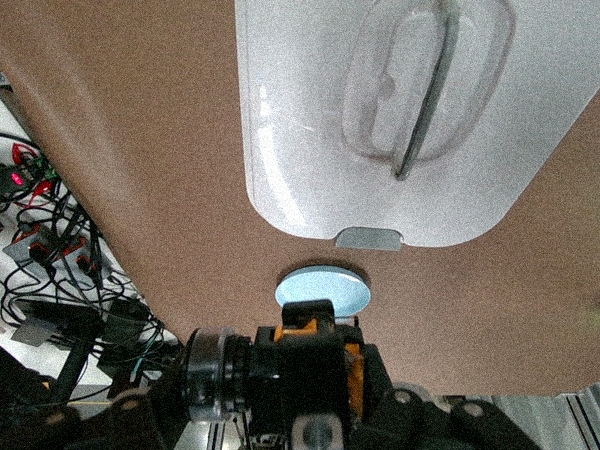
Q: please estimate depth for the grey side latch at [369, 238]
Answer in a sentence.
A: The depth is 34.8 cm.
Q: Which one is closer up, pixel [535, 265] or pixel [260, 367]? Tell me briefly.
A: Pixel [260, 367], by the look of it.
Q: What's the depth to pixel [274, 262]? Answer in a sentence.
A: I'd estimate 64.6 cm.
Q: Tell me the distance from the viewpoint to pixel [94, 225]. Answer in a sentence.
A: I'd estimate 60.1 cm.
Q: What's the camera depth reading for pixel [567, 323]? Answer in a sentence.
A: Its depth is about 79.1 cm.
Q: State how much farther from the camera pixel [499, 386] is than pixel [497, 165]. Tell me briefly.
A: 82.2 cm.
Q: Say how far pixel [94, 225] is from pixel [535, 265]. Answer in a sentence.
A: That's roughly 76.0 cm.
